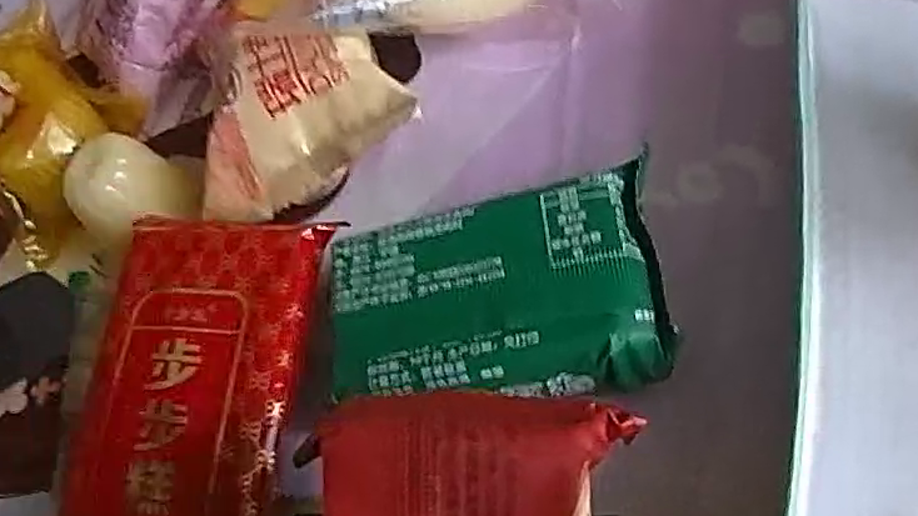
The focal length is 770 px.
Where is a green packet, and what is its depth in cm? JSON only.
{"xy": [527, 291], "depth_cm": 15.6}
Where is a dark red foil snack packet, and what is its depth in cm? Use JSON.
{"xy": [457, 505], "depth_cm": 11.0}
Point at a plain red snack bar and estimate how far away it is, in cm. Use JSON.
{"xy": [165, 500], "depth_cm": 15.8}
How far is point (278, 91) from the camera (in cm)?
18.3
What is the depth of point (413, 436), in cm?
11.3
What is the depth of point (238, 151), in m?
0.189
